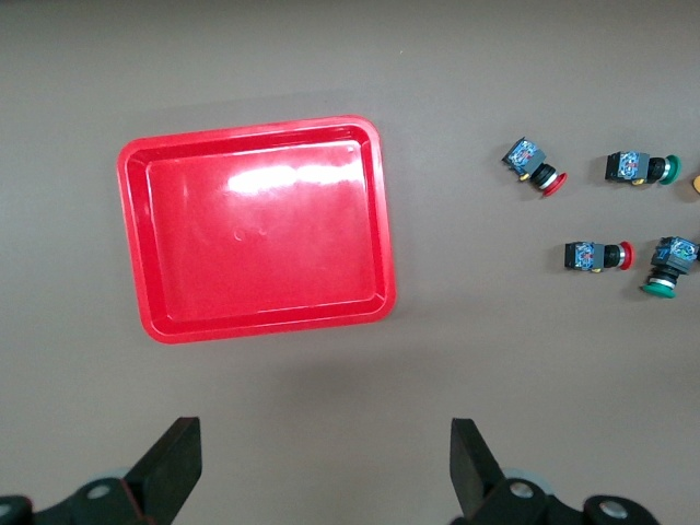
what depth is the red tray at pixel (258, 132) at
Report lengths in m. Answer: The camera is separated from the red tray at pixel (258, 132) by 0.524 meters.
the depth at point (473, 69)? Report lengths in m. Answer: By my estimate, point (473, 69) is 0.549 meters from the camera.
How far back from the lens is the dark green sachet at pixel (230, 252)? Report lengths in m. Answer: I'd need a view that shows the dark green sachet, and this one doesn't.
